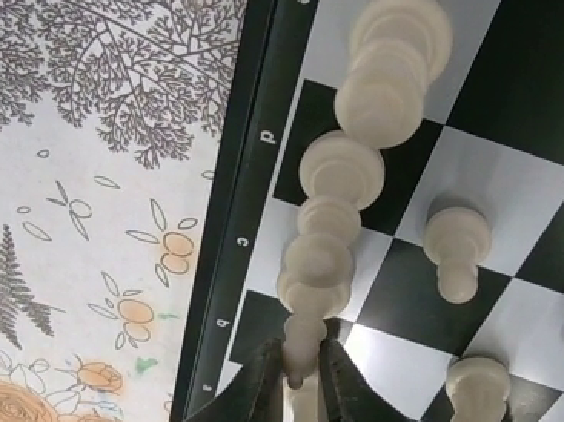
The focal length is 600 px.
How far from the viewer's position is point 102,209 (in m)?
0.185

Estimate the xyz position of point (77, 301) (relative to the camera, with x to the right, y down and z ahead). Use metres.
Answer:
(-0.071, 0.032, 0.210)

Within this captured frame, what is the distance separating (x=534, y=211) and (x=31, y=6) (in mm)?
130

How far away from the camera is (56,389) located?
242mm

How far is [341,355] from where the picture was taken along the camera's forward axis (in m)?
0.127

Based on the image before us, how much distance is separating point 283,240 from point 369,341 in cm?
4.0

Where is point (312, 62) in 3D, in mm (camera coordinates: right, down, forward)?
(7, -31, 129)

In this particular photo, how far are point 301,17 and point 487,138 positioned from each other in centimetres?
4.6

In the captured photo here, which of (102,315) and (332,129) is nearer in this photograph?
(332,129)

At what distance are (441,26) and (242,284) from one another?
86 millimetres

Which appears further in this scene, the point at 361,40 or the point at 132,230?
the point at 132,230

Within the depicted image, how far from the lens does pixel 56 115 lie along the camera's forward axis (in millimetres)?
171

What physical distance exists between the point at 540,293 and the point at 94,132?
0.126 meters

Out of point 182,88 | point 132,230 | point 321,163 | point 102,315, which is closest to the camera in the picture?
point 321,163

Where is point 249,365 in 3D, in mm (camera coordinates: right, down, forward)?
(-7, 31, 120)

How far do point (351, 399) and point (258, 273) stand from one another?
0.221 feet

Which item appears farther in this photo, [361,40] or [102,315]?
[102,315]

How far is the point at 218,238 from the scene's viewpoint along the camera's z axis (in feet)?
0.530

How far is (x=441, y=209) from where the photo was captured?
0.141 metres

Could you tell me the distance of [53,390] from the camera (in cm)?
24.3

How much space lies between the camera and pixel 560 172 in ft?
0.427

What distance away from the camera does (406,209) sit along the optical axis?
14.3 centimetres

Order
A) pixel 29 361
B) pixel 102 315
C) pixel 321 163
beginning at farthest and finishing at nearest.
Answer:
1. pixel 29 361
2. pixel 102 315
3. pixel 321 163
